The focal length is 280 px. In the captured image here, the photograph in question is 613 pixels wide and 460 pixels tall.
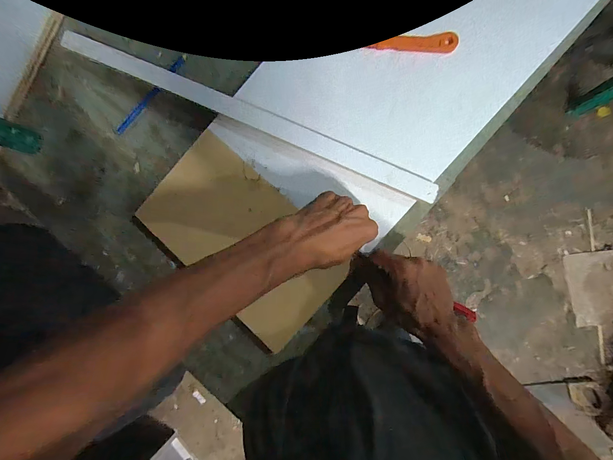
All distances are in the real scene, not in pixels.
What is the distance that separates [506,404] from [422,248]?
901mm

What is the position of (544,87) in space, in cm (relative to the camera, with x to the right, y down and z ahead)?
(95.6, -57.1, 113.3)

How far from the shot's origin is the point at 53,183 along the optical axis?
0.460m

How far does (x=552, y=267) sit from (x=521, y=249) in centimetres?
13.8

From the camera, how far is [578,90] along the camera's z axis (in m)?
1.038

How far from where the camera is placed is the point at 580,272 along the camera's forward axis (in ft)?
3.490

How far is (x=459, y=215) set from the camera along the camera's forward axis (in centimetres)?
112.0

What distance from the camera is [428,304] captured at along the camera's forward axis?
317 millimetres

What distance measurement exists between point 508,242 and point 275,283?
3.797ft

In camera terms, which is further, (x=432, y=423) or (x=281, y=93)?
(x=281, y=93)

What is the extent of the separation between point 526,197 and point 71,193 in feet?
4.549

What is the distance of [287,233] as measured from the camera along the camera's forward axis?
0.860ft

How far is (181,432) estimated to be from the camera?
3.932ft

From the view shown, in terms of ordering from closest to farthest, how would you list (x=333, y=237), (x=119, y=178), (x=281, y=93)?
(x=333, y=237) → (x=281, y=93) → (x=119, y=178)

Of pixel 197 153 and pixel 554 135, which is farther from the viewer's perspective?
pixel 554 135

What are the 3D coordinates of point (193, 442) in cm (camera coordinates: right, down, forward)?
(-49.2, 92.0, 122.4)

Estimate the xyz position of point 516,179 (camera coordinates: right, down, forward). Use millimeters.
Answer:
(815, -196, 1094)

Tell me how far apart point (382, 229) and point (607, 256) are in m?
1.206

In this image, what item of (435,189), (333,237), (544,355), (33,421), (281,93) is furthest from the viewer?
(544,355)

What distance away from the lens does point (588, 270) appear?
106.1cm

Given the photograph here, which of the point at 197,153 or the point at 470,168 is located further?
the point at 470,168

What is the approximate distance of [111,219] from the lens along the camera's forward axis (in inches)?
17.49

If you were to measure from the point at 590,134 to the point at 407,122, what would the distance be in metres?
1.248
